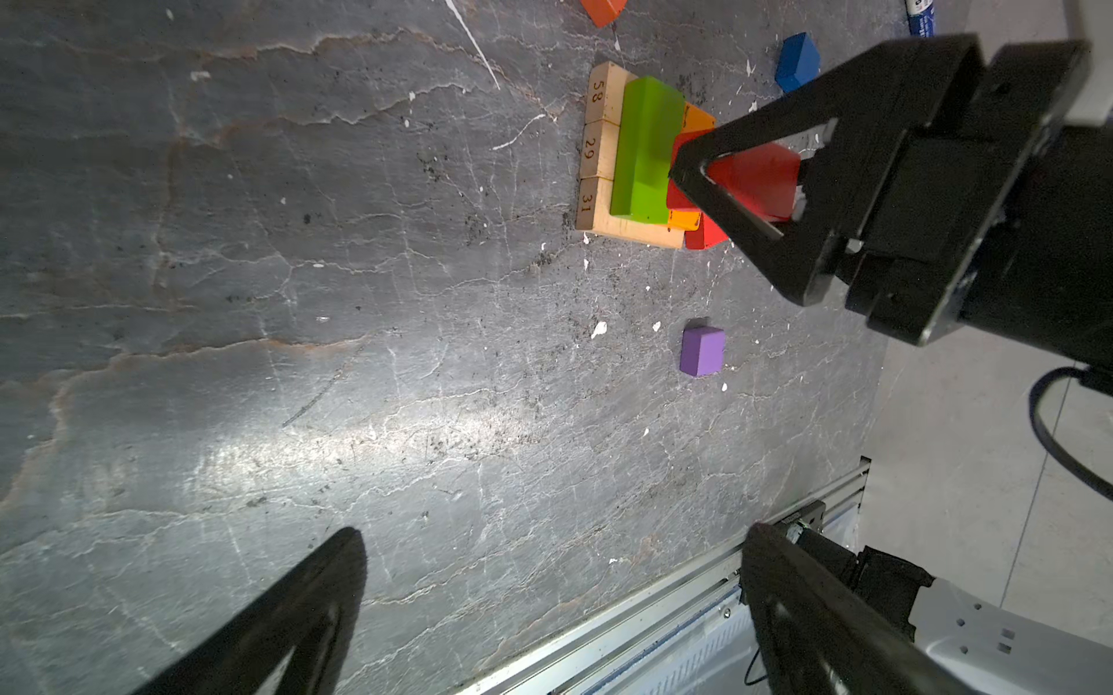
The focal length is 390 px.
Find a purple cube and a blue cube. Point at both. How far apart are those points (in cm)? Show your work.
Purple cube: pixel (705, 341), depth ≈ 27.5 cm
Blue cube: pixel (797, 68), depth ≈ 28.3 cm
Offset across the image ≈ 19.8 cm
Depth offset = 28.3 - 27.5 = 0.8 cm
Distance = sqrt(offset across the image^2 + depth offset^2) = sqrt(19.8^2 + 0.8^2) = 19.8 cm
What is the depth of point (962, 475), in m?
0.581
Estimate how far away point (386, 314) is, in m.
0.160
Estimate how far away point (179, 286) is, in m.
0.122
